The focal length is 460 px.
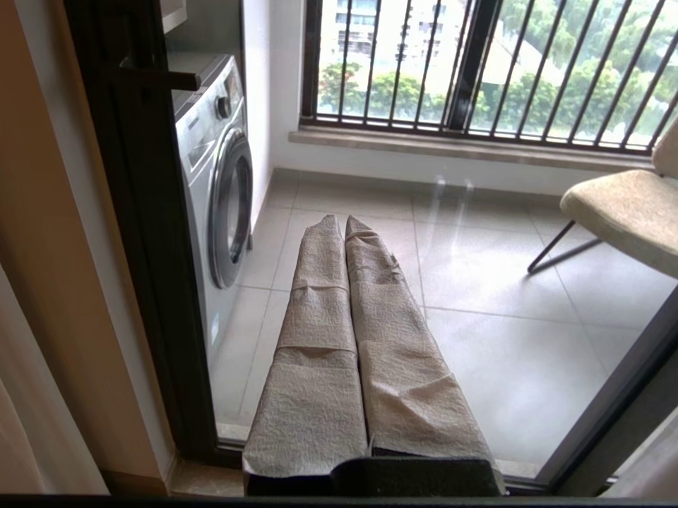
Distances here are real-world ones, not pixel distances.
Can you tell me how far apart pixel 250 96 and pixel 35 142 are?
1147mm

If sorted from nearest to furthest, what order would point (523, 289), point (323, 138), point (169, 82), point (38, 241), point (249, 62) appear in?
1. point (169, 82)
2. point (38, 241)
3. point (249, 62)
4. point (523, 289)
5. point (323, 138)

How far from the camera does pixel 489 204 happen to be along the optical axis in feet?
7.36

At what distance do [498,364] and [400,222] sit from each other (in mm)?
770

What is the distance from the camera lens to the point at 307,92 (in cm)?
216.7

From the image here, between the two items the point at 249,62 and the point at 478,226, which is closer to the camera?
the point at 249,62

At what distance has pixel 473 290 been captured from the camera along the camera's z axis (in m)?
1.82

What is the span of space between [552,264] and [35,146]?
1.91m

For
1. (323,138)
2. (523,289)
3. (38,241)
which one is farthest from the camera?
(323,138)

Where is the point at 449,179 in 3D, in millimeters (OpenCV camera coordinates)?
(535, -357, 2299)

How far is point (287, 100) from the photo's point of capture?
2.06 m

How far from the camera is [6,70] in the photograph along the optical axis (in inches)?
19.62

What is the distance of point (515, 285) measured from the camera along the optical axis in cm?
186.0

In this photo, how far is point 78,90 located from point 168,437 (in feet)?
2.74

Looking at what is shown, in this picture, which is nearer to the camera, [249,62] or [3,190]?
[3,190]

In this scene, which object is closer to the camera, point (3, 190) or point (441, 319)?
point (3, 190)

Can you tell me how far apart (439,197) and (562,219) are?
0.56 meters

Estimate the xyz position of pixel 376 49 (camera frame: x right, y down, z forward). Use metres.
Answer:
(0.161, -0.896, 2.056)

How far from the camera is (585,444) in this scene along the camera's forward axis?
103.9 centimetres

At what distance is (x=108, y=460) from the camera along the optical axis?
1014mm

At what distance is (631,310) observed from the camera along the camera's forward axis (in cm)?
182.0

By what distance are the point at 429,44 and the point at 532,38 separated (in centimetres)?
42.2

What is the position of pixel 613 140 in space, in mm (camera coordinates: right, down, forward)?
(1279, -528, 2262)
